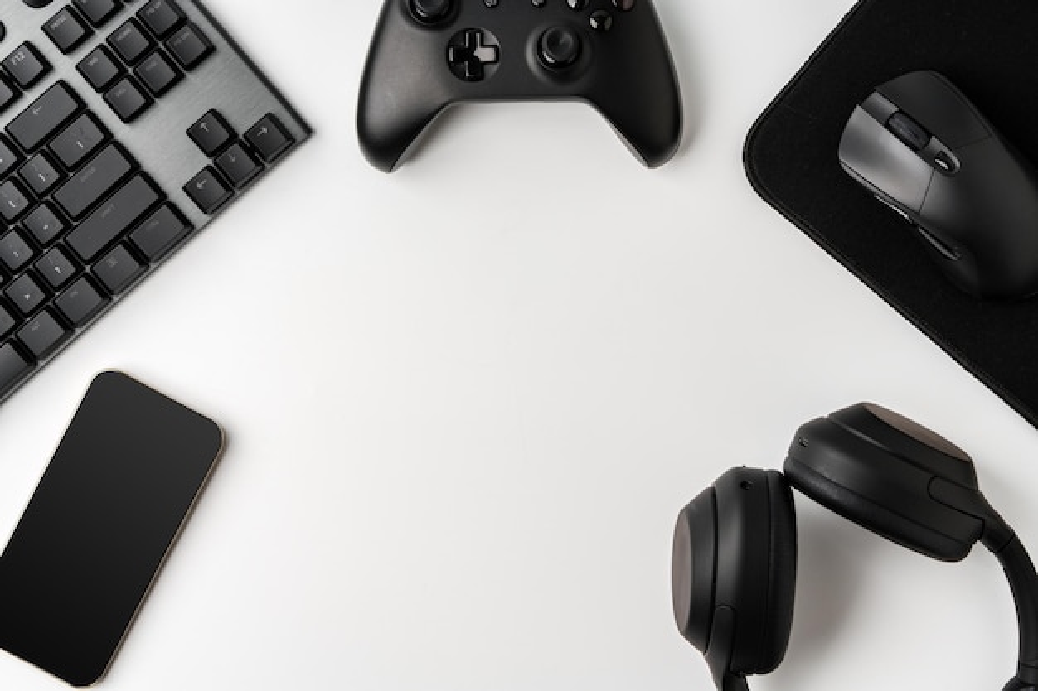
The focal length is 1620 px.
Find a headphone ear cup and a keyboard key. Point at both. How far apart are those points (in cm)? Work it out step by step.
Headphone ear cup: pixel (737, 572), depth ≈ 69.9 cm
Keyboard key: pixel (113, 217), depth ≈ 75.3 cm
Gap across the image ≈ 32.4 cm
Depth gap = 75.3 − 69.9 = 5.4 cm
Straight-line distance = √(gap across the image² + depth gap²) = √(32.4² + 5.4²) = 32.8 cm
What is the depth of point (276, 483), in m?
0.777
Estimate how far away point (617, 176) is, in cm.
77.7
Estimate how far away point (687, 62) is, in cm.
77.9
